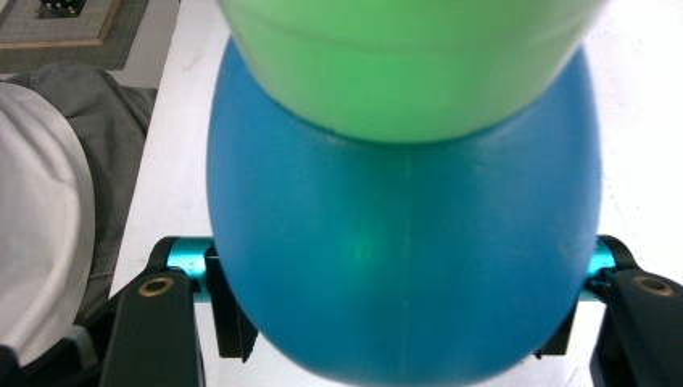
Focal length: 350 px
depth of the surface at (620, 173)
=> About 21.4cm
I'm trying to figure out if the surface at (158, 54) or the surface at (108, 237) is closer to the camera. Which?
=> The surface at (108, 237)
Depth estimate for the surface at (231, 313), please.
=> About 8.5cm
What's the as-the-crow-flies distance from the surface at (158, 54) to the surface at (108, 237)?
=> About 111.0cm
Checking: how far is the surface at (620, 173) from the surface at (231, 313)?
=> About 24.1cm
How much deeper does the surface at (144, 104) sit in the image than the surface at (680, 184)?
=> About 11.8cm
I want to know how far the surface at (153, 153) is from the camera.
=> About 24.7cm
